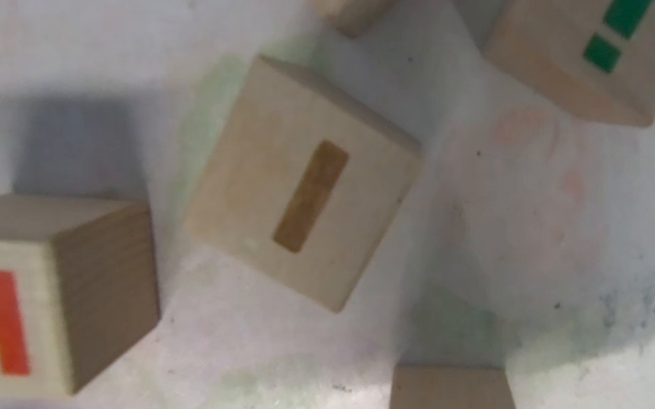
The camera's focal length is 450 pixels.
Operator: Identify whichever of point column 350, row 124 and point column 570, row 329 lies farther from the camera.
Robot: Point column 570, row 329.
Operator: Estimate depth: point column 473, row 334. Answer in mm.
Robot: About 107 mm.
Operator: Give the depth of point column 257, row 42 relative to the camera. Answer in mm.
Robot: About 103 mm.
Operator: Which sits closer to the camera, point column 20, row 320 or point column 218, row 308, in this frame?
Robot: Point column 20, row 320.
